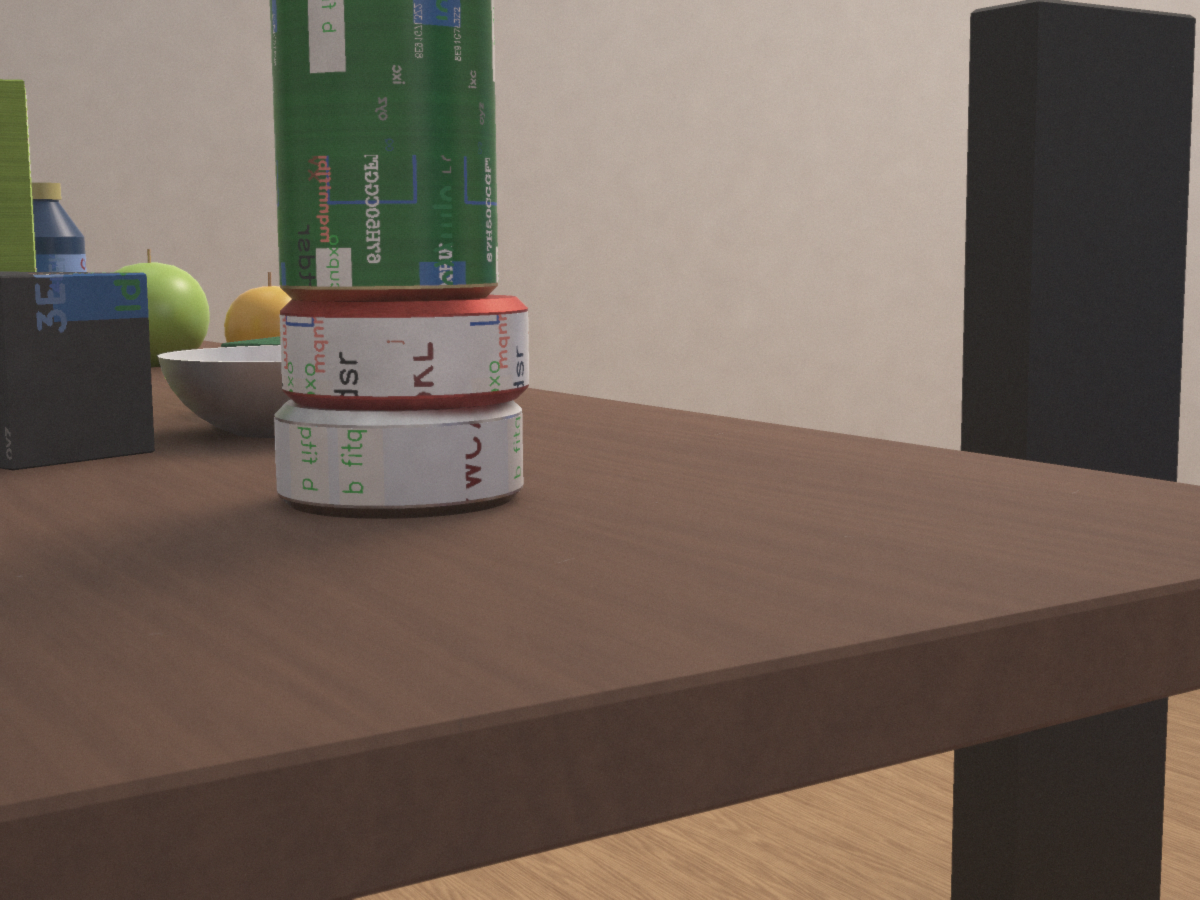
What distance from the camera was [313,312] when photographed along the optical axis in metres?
0.504

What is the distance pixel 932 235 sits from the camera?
4.010 metres

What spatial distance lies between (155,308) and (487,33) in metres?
0.671

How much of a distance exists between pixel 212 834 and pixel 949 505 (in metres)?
0.318

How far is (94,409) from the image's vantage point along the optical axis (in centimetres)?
64.8

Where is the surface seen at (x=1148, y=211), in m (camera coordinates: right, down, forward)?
(0.572, -0.249, 1.620)

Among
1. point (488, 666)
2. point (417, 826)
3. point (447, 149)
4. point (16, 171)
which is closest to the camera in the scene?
point (417, 826)

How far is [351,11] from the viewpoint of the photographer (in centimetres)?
48.5

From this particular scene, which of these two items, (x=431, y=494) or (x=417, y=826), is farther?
(x=431, y=494)

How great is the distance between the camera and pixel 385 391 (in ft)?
1.632

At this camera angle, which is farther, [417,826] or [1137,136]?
[1137,136]

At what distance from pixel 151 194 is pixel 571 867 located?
3.241 meters

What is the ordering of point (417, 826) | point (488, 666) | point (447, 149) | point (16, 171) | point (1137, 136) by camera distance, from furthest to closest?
point (1137, 136) > point (16, 171) > point (447, 149) > point (488, 666) > point (417, 826)

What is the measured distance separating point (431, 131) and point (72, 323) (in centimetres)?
22.2

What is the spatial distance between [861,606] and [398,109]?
0.732 ft

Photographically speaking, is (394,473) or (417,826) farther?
(394,473)

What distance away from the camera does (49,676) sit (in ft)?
1.055

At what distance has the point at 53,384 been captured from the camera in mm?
632

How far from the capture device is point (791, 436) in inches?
27.97

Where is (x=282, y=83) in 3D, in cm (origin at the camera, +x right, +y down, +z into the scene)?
(-10.3, -11.9, 50.3)

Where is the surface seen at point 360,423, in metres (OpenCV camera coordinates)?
(-0.077, -0.008, 0.497)

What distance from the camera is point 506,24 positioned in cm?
429.7

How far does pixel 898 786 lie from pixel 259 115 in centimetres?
303.1
